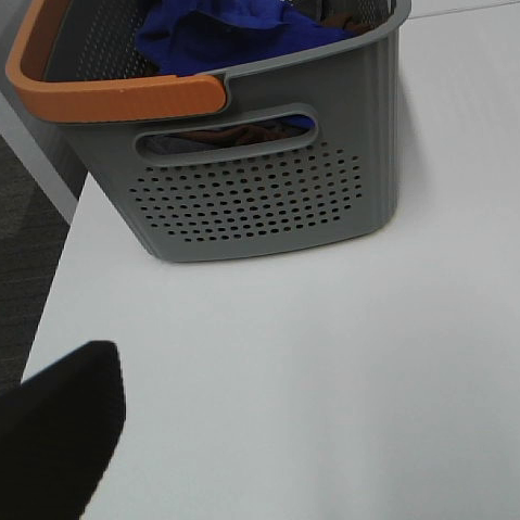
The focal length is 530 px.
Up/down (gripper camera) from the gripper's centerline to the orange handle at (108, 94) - Up
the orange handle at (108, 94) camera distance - 31 cm
